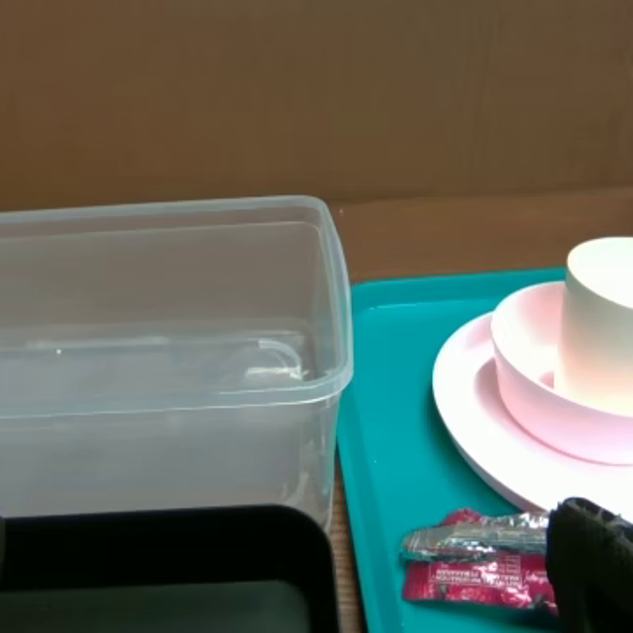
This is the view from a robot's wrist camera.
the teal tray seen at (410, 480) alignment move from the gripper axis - 6.9cm to the right, 13.4cm down
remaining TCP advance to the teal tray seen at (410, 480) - 15.8cm
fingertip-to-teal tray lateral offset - 6.9cm to the right
